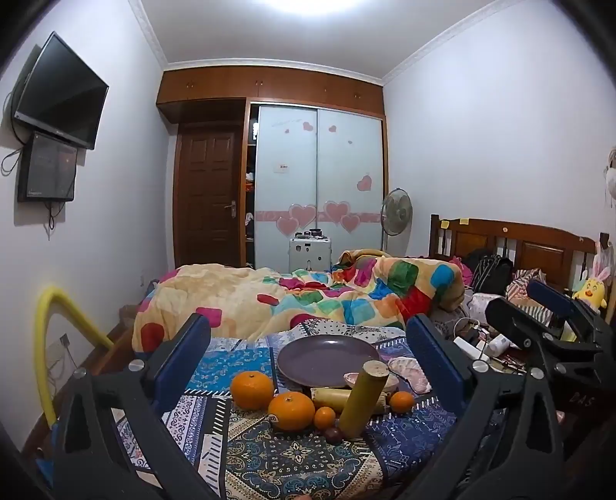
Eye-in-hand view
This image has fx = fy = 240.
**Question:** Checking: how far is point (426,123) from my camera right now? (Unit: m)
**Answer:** 1.741 m.

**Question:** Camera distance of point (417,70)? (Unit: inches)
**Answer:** 65.5 in.

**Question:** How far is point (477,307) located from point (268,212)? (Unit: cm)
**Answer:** 193.2 cm.

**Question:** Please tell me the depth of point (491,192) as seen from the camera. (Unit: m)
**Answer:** 1.189 m.

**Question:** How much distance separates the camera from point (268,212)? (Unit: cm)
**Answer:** 226.6 cm.

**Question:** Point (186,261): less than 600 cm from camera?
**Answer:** Yes.

